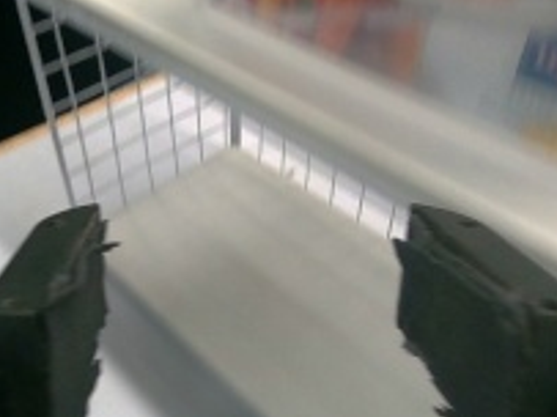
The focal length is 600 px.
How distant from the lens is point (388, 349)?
349 millimetres

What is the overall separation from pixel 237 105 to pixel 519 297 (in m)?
0.145

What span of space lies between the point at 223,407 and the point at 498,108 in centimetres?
23.3

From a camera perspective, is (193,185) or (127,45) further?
(193,185)

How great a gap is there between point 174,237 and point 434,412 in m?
0.197

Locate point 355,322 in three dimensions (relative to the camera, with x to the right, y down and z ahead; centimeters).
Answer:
(4.5, 6.8, 36.4)

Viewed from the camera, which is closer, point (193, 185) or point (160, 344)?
point (160, 344)

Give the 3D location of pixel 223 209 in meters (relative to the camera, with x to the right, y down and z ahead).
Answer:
(-0.041, 0.001, 0.433)

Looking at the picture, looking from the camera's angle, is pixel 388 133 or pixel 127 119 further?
pixel 127 119

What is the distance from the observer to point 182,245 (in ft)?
1.328

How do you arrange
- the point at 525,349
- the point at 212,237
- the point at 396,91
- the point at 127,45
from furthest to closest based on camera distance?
the point at 212,237 > the point at 127,45 > the point at 396,91 > the point at 525,349

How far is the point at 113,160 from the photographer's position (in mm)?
490

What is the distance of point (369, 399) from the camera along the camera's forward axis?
32.6 centimetres

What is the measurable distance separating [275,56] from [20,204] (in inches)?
12.34

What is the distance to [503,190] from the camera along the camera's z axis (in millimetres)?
164

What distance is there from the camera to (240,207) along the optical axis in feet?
1.433

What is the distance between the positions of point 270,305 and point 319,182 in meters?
0.132

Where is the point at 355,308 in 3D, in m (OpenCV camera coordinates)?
(0.045, 0.061, 0.371)

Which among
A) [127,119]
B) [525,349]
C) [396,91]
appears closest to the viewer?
[525,349]

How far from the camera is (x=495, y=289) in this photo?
8.5 centimetres

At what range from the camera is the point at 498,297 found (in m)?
0.084

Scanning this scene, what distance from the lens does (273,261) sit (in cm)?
39.7
